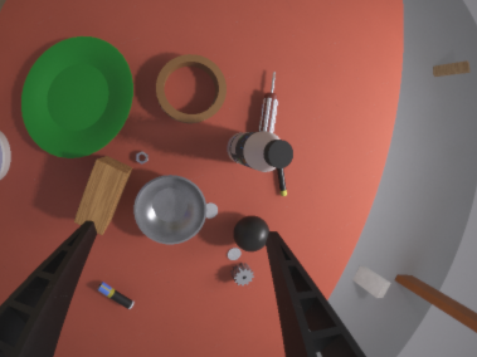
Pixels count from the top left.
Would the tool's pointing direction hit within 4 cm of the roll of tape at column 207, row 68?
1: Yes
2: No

2

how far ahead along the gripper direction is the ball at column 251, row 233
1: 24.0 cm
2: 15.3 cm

2

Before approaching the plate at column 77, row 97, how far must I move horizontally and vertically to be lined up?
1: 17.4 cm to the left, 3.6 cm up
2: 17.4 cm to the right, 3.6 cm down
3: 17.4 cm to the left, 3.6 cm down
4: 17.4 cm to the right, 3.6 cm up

1

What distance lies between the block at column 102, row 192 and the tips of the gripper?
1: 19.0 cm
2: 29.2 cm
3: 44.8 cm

1

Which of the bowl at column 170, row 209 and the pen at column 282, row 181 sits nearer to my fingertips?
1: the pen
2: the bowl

2

